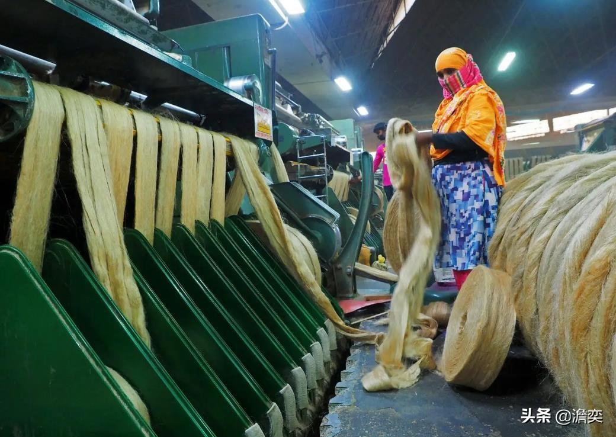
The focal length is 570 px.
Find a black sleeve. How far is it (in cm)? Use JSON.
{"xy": [454, 141], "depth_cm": 340.6}
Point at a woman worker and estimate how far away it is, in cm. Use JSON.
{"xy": [465, 161], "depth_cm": 354.7}
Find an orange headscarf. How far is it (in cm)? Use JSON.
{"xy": [472, 115], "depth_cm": 344.8}
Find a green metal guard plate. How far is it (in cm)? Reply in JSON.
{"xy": [231, 299], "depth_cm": 271.3}
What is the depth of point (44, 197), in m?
2.118
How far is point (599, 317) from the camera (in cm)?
201.4
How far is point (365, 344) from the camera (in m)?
3.304
